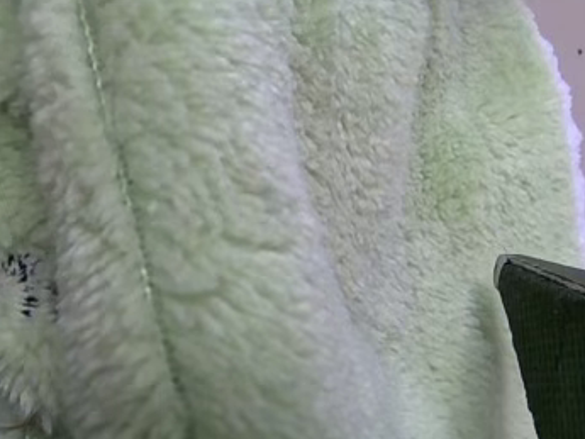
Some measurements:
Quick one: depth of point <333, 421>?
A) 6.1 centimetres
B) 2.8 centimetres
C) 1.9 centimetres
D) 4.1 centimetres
A
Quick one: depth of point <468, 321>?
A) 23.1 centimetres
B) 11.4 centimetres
B
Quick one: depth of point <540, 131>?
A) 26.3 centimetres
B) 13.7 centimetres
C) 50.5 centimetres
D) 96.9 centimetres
B
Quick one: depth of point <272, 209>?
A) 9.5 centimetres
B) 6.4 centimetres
B
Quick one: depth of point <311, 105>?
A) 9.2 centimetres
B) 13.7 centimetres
A
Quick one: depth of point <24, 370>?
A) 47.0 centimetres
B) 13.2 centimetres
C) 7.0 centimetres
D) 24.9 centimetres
C
